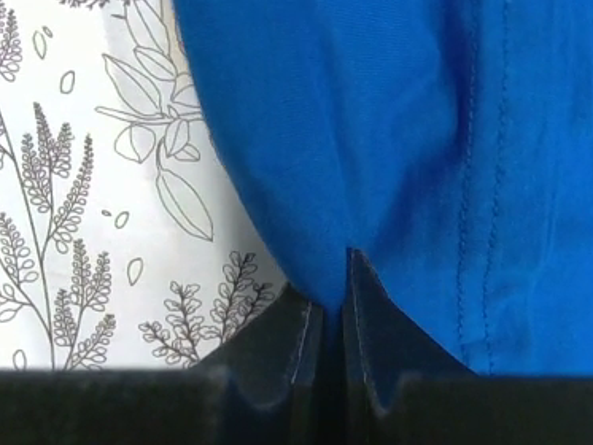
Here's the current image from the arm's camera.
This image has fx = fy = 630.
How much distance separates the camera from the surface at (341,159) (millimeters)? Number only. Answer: 145
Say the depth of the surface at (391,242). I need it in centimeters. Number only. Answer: 15.1
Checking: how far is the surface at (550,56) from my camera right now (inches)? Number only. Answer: 5.6
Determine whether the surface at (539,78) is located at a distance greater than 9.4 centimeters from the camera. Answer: Yes.
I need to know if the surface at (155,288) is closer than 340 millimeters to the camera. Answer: Yes.
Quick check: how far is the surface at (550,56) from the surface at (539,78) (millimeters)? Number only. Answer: 6
